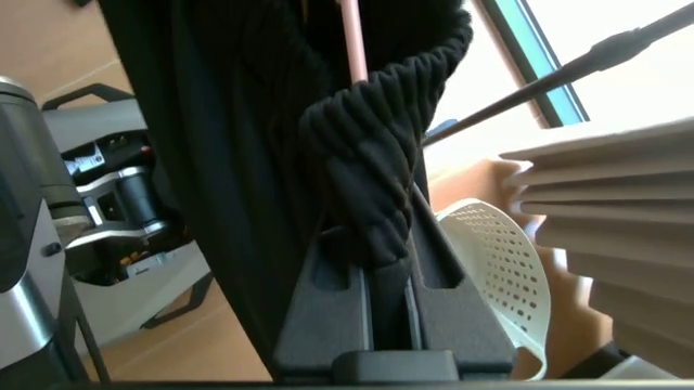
The camera is separated from point (590, 36) by one hundred fourteen centimetres.
The estimated depth of point (71, 356) from the camera is twenty-five centimetres.
The 3D distance between point (71, 356) and point (108, 54) comes to one hundred thirteen centimetres.
